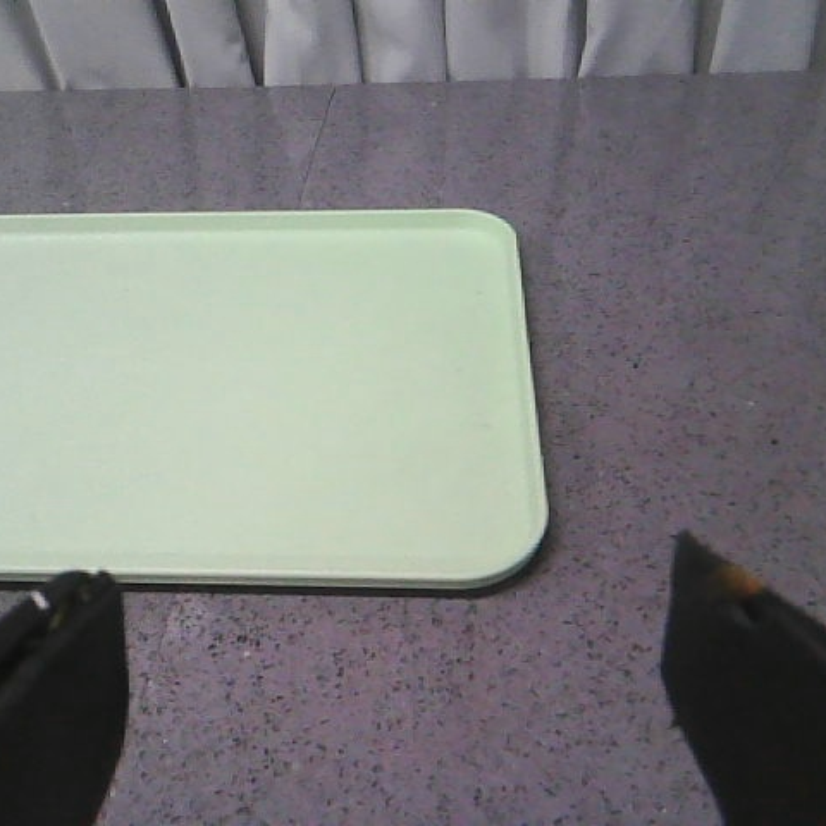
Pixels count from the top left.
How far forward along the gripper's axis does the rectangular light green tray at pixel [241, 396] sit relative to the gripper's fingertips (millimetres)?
265
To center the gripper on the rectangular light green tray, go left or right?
left
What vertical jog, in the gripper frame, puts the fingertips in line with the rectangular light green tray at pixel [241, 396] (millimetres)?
67 down
